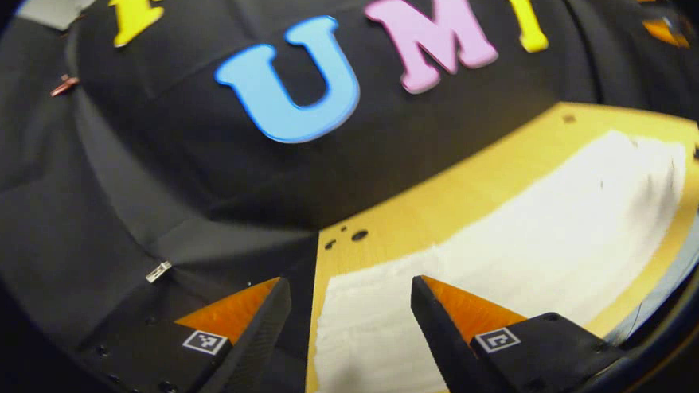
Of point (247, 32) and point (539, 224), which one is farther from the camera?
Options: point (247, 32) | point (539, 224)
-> point (247, 32)
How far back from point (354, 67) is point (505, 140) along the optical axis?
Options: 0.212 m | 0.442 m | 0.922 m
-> 0.212 m
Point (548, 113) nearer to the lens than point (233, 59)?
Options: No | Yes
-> No
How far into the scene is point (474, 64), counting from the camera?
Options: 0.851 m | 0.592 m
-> 0.592 m
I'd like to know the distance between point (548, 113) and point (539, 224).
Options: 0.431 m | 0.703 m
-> 0.703 m
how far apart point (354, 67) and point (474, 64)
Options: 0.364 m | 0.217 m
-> 0.364 m
